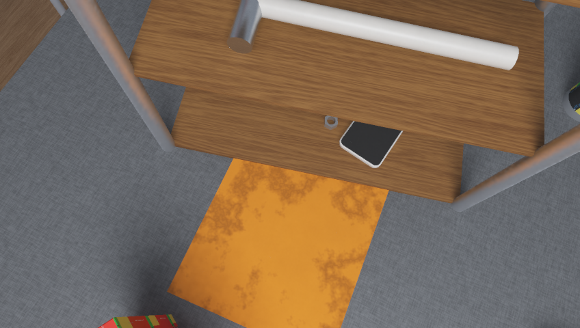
dist the point at x=102, y=31 to the nut seen at x=329, y=125 (m)	0.35
the point at x=239, y=55 distance from the point at x=563, y=104 (m)	0.54
distance camera to the nut seen at x=329, y=125 (m)	0.62
camera-nearest of the point at x=239, y=55 and the point at x=429, y=172	point at x=239, y=55
the point at x=429, y=172 → the point at x=475, y=162 length (m)	0.08
the point at x=102, y=31 vs the point at x=563, y=104 nearer	point at x=102, y=31
est. distance the point at x=296, y=143 to the point at x=442, y=190 (m)	0.22
